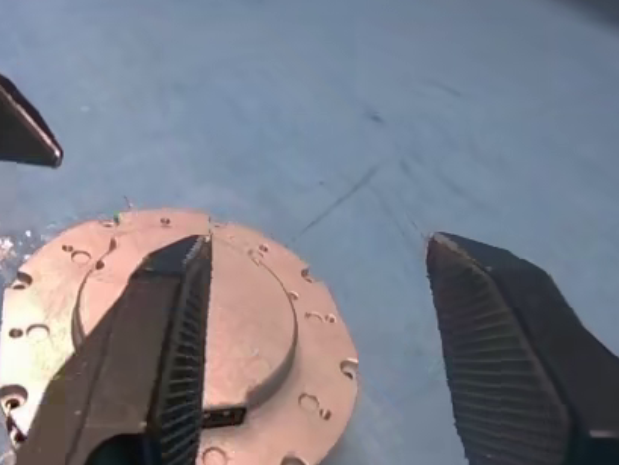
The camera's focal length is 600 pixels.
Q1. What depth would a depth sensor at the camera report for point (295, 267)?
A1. 19.2 cm

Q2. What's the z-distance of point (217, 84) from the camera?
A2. 32.5 cm

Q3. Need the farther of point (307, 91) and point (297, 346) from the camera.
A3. point (307, 91)

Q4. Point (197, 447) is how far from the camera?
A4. 8.2 cm

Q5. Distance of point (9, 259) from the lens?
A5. 21.3 cm

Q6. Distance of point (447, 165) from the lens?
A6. 30.7 cm

